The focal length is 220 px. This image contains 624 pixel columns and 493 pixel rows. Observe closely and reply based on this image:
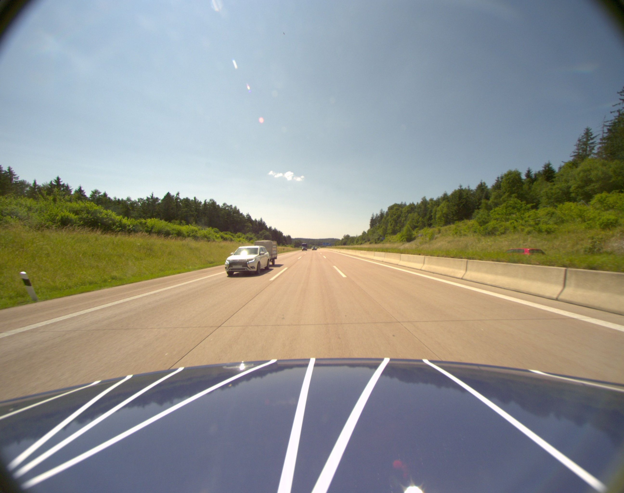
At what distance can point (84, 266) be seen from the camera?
41.3 feet

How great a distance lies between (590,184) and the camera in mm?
36728

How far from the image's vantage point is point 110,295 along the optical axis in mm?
8393

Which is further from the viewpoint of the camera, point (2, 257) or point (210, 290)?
point (2, 257)

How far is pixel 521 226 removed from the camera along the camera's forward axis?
38289 mm

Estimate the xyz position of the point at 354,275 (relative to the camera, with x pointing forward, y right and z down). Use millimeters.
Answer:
(11918, 2265, 1436)

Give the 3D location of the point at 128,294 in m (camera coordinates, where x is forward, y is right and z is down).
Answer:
(8.51, -7.16, 1.77)

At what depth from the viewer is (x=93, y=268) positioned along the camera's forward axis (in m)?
12.9

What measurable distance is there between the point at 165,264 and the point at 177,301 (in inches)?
538

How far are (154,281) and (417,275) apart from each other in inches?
546

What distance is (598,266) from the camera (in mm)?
5291

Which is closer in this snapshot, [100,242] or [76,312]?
[76,312]

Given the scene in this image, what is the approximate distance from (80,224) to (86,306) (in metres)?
18.8

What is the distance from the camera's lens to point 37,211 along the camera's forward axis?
58.4ft

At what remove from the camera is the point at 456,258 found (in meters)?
10.1

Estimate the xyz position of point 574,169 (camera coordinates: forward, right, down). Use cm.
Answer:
(4110, 4901, -1491)

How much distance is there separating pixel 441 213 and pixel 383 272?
266 ft

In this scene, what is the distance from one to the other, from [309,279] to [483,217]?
54543 mm

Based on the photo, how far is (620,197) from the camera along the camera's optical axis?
29067 mm

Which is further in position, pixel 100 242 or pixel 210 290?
pixel 100 242

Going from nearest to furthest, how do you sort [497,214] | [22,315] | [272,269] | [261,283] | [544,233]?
[22,315], [261,283], [272,269], [544,233], [497,214]

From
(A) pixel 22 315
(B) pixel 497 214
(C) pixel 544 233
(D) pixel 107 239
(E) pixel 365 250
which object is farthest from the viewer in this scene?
(B) pixel 497 214

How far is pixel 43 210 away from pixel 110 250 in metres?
7.56
